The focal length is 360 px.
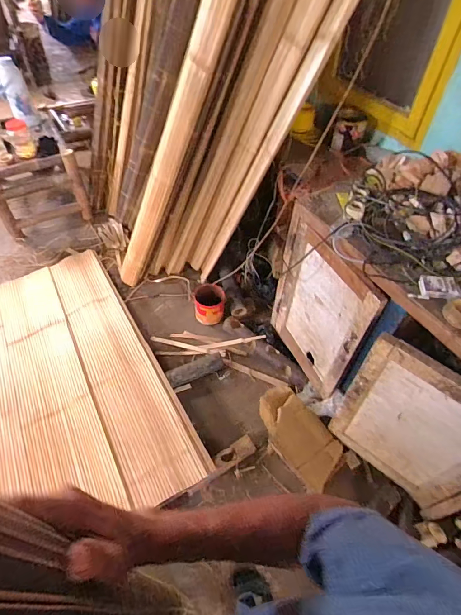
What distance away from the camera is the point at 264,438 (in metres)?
1.42

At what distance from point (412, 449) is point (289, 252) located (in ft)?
2.57

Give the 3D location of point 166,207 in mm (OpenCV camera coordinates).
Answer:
(-307, -482, 1740)

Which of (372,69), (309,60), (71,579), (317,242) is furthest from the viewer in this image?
(372,69)

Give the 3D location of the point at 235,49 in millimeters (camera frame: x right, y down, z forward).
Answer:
(20, -977, 1354)

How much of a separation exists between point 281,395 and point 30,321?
4.162ft

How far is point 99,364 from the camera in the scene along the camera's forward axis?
162.3cm

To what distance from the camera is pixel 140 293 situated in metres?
1.95

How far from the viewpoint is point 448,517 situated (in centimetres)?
120.4

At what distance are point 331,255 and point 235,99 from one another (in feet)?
2.78

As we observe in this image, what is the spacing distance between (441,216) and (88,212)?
78.97 inches

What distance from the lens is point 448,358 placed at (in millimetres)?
945

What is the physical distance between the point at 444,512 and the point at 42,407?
1526 mm

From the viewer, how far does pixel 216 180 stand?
5.667 ft

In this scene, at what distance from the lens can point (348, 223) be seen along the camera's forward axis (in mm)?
1119

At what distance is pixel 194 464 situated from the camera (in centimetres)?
131.6

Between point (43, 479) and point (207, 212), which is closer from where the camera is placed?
point (43, 479)

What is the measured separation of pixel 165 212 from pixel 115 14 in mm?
949

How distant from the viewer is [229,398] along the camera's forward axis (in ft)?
5.12

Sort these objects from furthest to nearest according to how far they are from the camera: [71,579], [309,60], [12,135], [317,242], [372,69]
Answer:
[12,135], [372,69], [309,60], [317,242], [71,579]

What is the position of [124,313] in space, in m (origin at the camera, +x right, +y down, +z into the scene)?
(-0.515, 0.029, 1.781)

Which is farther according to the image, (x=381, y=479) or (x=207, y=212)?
(x=207, y=212)

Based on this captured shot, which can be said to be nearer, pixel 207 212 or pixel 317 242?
pixel 317 242
